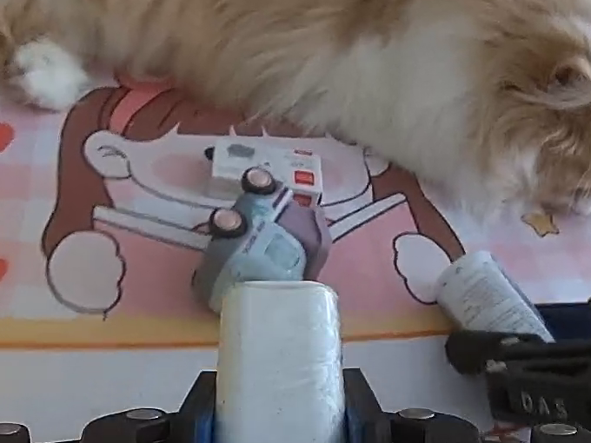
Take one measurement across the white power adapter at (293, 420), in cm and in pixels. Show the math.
Physical size ≈ 2.3 cm
Edges: (215, 420), (343, 420)
Size in pixels = 343 - 215 = 128 px
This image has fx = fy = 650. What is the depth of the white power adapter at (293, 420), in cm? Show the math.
Depth = focal length × physical size / size in pixels = 650 × 2.3 / 128 = 11.7 cm
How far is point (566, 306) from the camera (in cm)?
26.3
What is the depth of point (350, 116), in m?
0.364
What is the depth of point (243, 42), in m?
0.348
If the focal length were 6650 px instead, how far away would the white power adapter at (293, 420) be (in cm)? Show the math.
Depth = focal length × physical size / size in pixels = 6650 × 2.3 / 128 = 119.5 cm
